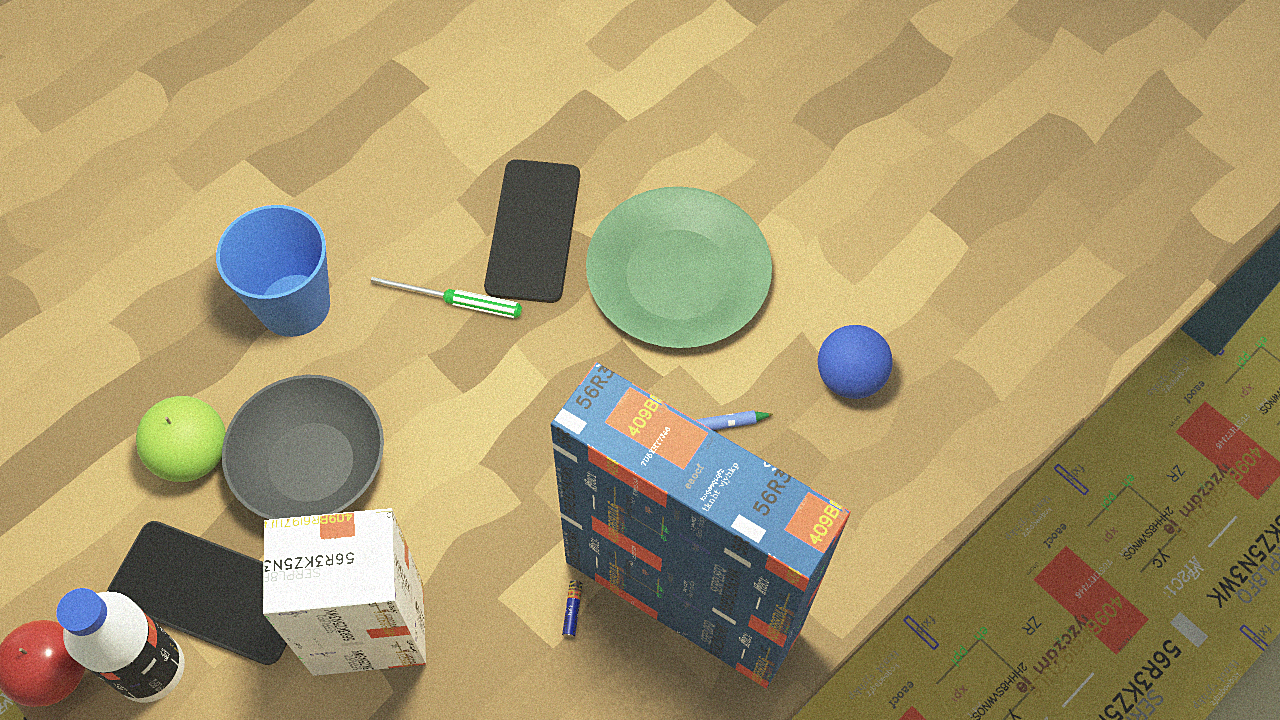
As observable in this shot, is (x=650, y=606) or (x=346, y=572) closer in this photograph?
(x=346, y=572)

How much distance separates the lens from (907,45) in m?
1.390

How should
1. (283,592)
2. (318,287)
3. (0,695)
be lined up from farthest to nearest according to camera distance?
(0,695), (318,287), (283,592)

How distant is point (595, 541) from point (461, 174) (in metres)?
0.426

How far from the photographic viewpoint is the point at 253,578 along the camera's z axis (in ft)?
3.724

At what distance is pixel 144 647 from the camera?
1.023 metres

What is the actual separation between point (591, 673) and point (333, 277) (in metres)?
0.427

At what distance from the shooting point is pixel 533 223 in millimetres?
1285

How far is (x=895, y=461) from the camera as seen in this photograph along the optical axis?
3.921ft

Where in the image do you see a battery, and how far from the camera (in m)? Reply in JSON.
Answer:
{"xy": [572, 609], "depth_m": 1.125}

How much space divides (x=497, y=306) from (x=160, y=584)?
360 millimetres

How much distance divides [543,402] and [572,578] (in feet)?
0.521

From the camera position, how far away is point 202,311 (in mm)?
1251

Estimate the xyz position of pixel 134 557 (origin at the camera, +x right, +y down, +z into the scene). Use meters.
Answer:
(-0.407, 0.159, 1.142)

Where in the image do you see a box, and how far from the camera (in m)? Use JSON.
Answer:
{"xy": [689, 523], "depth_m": 0.899}

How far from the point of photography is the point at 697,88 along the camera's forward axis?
136.4 cm

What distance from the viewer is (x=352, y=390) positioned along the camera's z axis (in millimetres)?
1179

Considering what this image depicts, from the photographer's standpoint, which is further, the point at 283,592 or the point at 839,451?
the point at 839,451

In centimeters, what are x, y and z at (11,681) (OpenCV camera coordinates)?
(-46.6, 23.9, 105.2)
